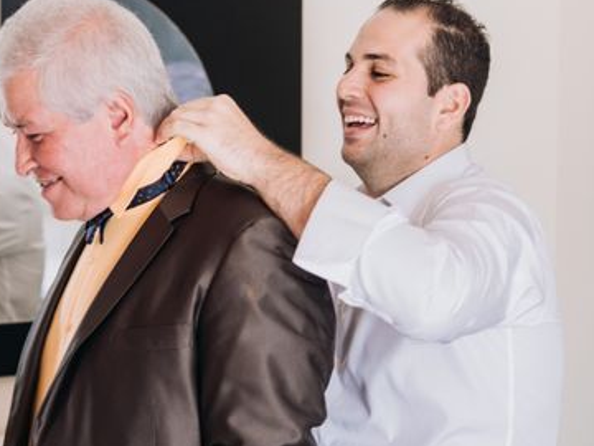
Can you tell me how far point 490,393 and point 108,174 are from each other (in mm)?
643

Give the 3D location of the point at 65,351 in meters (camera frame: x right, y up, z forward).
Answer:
(-0.30, -0.17, 1.79)

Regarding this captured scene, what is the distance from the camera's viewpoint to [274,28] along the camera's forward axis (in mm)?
3224

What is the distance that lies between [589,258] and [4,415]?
5.14 feet

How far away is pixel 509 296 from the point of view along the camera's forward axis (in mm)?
1871

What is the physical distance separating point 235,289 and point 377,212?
21 cm

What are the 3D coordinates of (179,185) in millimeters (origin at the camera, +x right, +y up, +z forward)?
(-153, 48, 1791)

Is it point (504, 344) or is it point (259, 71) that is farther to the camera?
point (259, 71)

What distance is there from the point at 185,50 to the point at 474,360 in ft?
4.41

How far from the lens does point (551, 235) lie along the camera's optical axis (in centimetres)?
375

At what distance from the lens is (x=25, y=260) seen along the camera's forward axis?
117 inches

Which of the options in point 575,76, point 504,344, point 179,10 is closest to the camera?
point 504,344

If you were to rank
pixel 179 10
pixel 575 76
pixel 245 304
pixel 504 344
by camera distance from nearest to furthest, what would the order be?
1. pixel 245 304
2. pixel 504 344
3. pixel 179 10
4. pixel 575 76

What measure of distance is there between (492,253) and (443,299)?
164 mm

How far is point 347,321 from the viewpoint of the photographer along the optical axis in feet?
6.95

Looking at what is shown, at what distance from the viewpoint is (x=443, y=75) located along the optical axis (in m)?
2.17

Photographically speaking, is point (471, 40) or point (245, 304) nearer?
point (245, 304)

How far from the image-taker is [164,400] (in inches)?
65.4

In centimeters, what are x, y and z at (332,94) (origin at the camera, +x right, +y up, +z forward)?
(9, 31, 340)

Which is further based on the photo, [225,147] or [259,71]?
[259,71]

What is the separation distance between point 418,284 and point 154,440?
0.37 meters

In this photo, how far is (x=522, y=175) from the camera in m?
3.70

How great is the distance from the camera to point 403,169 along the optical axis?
2.17 meters
